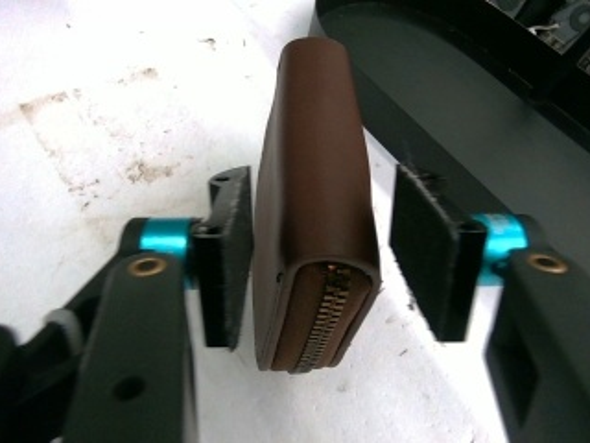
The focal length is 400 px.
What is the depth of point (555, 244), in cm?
22.2
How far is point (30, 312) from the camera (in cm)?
15.5
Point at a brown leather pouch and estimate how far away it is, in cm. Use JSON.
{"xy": [316, 275], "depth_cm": 9.2}
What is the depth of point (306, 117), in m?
0.117
